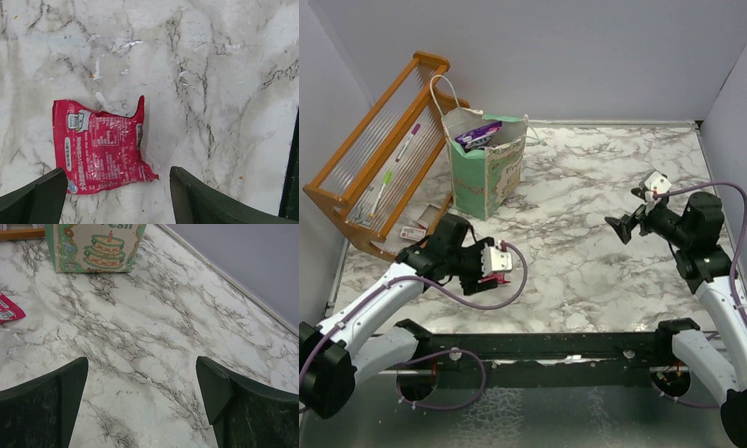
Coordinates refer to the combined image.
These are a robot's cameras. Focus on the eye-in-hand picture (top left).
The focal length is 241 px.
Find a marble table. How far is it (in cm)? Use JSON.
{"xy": [225, 85], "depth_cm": 20.5}
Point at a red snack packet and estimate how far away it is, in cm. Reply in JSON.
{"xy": [99, 146], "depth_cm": 20.5}
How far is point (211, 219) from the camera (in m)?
0.077
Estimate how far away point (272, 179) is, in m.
0.208
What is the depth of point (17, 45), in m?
0.228
